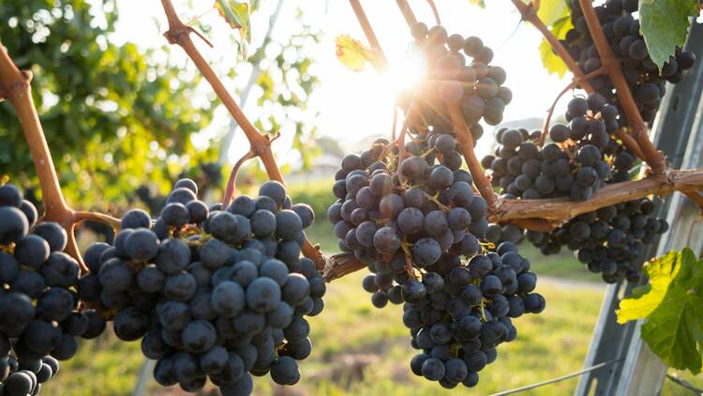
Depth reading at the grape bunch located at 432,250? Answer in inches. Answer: 19.3 inches
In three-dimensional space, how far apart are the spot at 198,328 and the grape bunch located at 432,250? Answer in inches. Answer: 5.7 inches
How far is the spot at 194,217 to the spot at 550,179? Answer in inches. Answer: 11.4 inches
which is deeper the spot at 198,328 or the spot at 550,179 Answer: The spot at 550,179
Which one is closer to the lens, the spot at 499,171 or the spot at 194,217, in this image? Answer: The spot at 194,217
